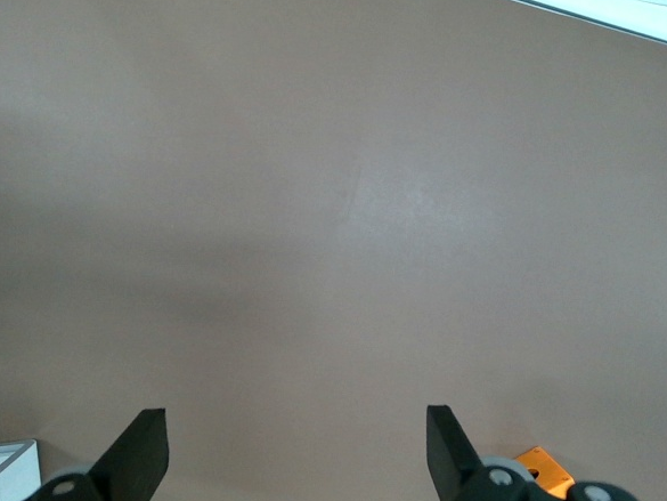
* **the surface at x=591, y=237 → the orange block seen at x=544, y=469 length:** 296 mm
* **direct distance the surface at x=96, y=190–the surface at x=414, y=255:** 397 mm
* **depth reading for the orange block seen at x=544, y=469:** 542 mm
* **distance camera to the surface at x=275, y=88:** 531 mm
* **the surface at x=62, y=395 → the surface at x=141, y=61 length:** 422 mm
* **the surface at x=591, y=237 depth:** 568 mm
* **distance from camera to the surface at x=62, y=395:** 541 mm
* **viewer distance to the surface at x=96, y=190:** 527 mm
